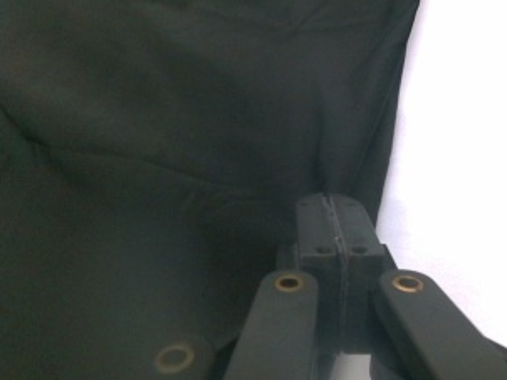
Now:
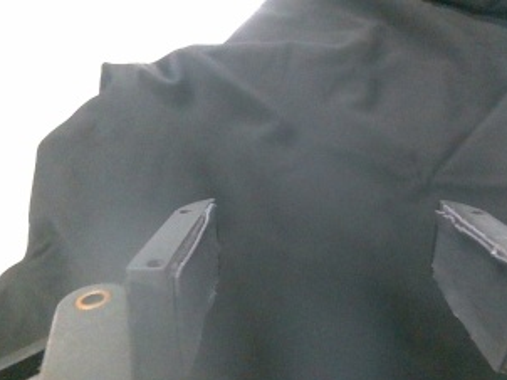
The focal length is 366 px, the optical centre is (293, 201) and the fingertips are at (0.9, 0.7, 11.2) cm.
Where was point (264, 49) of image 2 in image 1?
out of view
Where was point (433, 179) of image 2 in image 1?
[303, 25]
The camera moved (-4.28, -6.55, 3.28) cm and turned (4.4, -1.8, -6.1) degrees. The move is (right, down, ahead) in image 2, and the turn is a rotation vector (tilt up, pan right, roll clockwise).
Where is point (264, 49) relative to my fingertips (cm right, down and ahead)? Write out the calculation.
Match in image 1: out of view, so can't triangulate
Estimated depth ≈ 22.0 cm
Right of the camera = (x − centre x) × depth ÷ focal length = (264 − 293) × 22.0 ÷ 366 = -1.7 cm
Down from the camera = (y − centre y) × depth ÷ focal length = (49 − 201) × 22.0 ÷ 366 = -9.1 cm
Offset = (right, down, depth) − fingertips = (-1.7, -9.1, 22.0) − (0.9, 0.7, 11.2) = (-2.6, -9.8, 10.8) cm
Is that point where the fingertips would close? no
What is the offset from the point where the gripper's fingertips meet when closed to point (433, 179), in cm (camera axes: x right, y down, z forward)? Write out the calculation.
Match in image 1: (303, 25)
Lens distortion: small
Without the rotation = (303, 25) rotated by (-4.4, 1.8, 6.1) degrees = (331, 61)
Disparity in y = 61 − 179 = -118 px
Pixels from centre = 61 − 201 = -140 px
Depth = (focal length × move down − pixels from centre × move ahead) ÷ disparity = (366 × (-6.55) − (-140) × 3.28) ÷ (-118) = (-2397.3 − (-459.2)) ÷ (-118) = -1938.1 ÷ (-118) = 16.4 cm
Right of the camera = (x − centre x) × depth ÷ focal length = (433 − 293) × 16.4 ÷ 366 = 6.3 cm
Down from the camera = (y − centre y) × depth ÷ focal length = (179 − 201) × 16.4 ÷ 366 = -1.0 cm
Offset = (right, down, depth) − fingertips = (6.3, -1.0, 16.4) − (0.9, 0.7, 11.2) = (5.4, -1.7, 5.2) cm
Is that point where the fingertips would close? no
